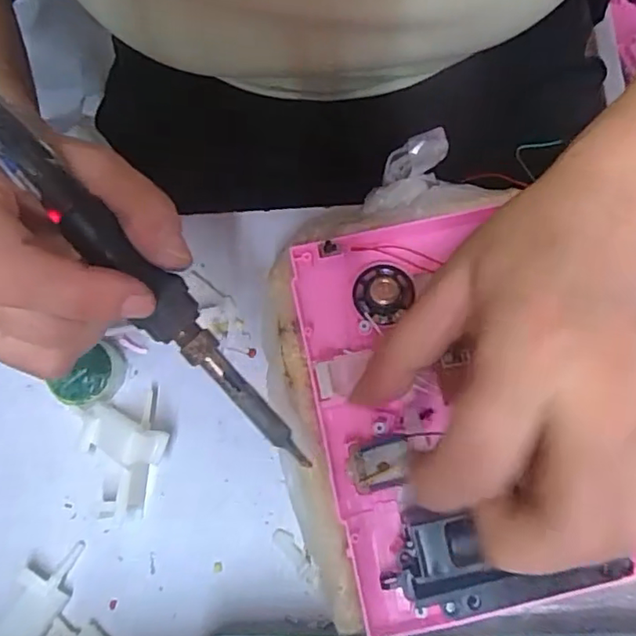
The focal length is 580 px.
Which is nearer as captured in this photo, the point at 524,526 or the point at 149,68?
the point at 524,526

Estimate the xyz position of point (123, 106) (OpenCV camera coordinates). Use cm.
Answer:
(-15.5, -17.1, 46.2)

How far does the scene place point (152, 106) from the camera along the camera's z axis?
0.465m

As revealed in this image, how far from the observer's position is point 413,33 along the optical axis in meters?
0.249

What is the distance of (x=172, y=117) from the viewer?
0.468 meters

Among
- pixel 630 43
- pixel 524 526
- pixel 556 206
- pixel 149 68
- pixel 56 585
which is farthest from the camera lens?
pixel 630 43

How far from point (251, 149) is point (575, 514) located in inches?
15.68

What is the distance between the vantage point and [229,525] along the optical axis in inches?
11.05

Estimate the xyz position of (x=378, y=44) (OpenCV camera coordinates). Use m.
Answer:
(0.028, -0.127, 0.258)

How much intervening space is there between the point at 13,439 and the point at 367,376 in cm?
18.9

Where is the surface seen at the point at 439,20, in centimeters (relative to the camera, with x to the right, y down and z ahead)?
(5.3, -13.0, 24.0)

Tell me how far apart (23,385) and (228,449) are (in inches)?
4.39

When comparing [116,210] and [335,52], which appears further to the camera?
[335,52]

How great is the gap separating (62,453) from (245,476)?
0.090 meters

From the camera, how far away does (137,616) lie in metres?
0.273

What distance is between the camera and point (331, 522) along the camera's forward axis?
9.48 inches

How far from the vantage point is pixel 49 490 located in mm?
288

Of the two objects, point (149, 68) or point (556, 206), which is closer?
point (556, 206)

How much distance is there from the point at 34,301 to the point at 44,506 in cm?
15.9

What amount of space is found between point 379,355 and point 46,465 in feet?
0.592

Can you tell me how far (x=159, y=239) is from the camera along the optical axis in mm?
199

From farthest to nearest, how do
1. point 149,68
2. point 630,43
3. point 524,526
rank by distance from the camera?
point 630,43 → point 149,68 → point 524,526

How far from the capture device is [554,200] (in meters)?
0.191
